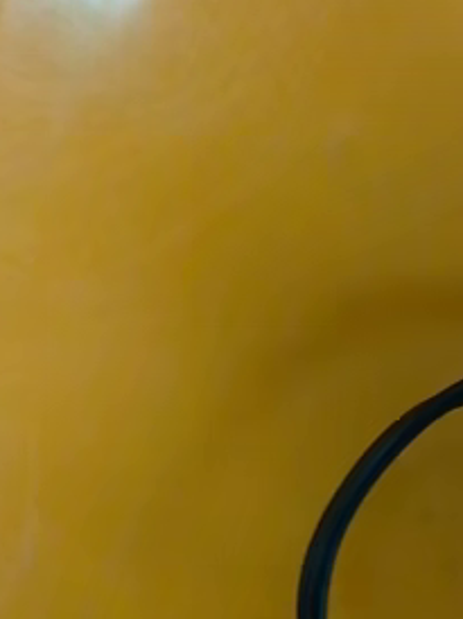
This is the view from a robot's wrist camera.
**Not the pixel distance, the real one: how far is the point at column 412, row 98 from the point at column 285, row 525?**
It comes to 4.2 centimeters.

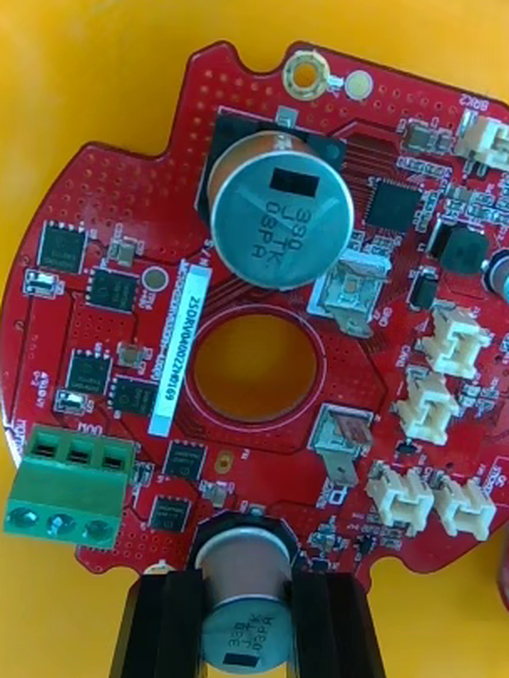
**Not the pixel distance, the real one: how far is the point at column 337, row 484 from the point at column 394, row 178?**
It comes to 5.6 centimeters.

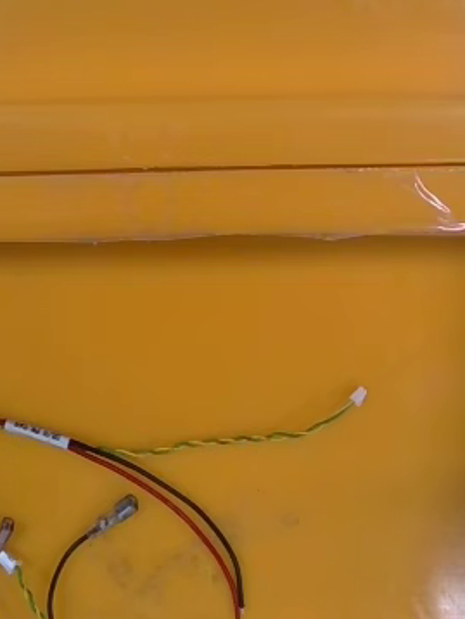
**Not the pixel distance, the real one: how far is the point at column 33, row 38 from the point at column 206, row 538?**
It comes to 18.2 centimeters.

